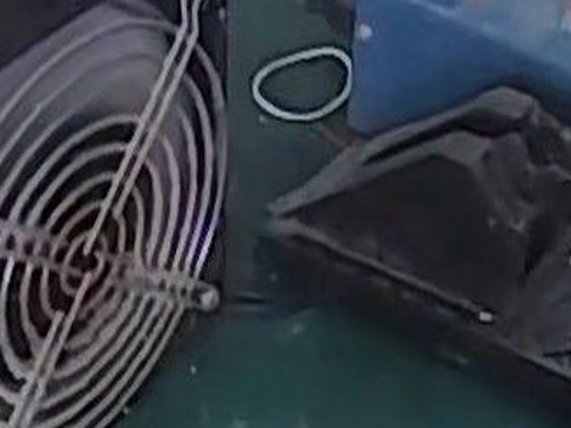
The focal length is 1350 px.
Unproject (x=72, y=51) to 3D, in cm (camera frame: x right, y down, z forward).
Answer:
(-5.4, -4.1, 34.4)

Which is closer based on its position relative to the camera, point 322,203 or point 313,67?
point 322,203

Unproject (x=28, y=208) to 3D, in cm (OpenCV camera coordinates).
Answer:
(-6.7, -0.1, 34.8)

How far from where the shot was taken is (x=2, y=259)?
34.6 centimetres

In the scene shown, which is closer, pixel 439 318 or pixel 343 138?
pixel 439 318

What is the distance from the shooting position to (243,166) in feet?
1.741

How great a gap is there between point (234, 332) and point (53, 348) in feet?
0.329

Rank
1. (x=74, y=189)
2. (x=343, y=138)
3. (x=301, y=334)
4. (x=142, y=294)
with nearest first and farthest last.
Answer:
(x=74, y=189), (x=142, y=294), (x=301, y=334), (x=343, y=138)

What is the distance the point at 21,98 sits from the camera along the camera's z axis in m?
0.333

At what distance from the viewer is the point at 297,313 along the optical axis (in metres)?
0.474

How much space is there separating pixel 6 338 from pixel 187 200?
86mm

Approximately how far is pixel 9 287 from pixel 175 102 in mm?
81

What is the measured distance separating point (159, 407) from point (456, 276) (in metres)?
0.109

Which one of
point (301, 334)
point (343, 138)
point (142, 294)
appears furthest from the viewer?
point (343, 138)

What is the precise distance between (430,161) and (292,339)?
0.078 metres

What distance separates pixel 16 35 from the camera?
33.8 centimetres

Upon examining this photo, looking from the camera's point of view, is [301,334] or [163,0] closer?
[163,0]

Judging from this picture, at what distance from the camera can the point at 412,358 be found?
1.492 feet

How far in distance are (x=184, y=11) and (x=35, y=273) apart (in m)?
0.088

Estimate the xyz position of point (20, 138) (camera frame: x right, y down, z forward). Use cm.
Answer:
(-6.7, -1.9, 33.8)

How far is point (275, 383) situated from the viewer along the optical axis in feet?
1.469

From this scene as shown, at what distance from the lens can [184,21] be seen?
388mm

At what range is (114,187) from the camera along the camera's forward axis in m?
0.383
